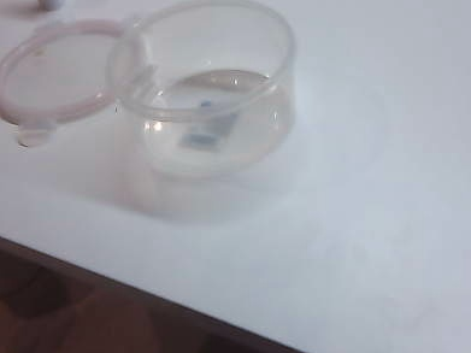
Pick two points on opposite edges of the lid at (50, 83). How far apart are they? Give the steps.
Physical size ~ 17.3 cm
Edges: (5, 119), (127, 23)
Size in the image = sqrt((127 - 5)**2 + (119 - 23)**2) = 155 px
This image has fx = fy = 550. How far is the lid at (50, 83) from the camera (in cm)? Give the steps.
Distance from the camera = focal length * physical size / size in the image = 550 * 17.3 / 155 = 61.4 cm
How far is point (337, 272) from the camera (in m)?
0.366
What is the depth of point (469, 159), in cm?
42.0
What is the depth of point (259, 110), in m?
0.493
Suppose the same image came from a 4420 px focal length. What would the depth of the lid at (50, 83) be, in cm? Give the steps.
Distance from the camera = focal length * physical size / size in the image = 4420 * 17.3 / 155 = 493.3 cm
